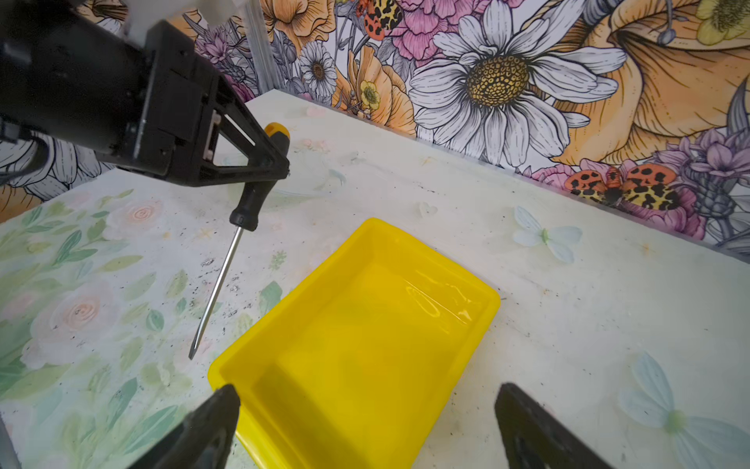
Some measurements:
Prompt: In the tool frame, what's the up-or-down component of the offset to the screwdriver at column 248, row 205 from the tool axis (inches)? Count down as positive.
Response: -0.8

Prompt: Could you estimate how far the yellow bin at column 365, row 345 is from the fingertips of the gripper (inches)?
Response: 9.1

Prompt: For alignment with the screwdriver at column 248, row 205, would you move the gripper left or right?
Response: left

Prompt: How far in the gripper's pointing direction does the screwdriver at column 248, row 205 lie beyond the fingertips (inches)?
Response: 5.5

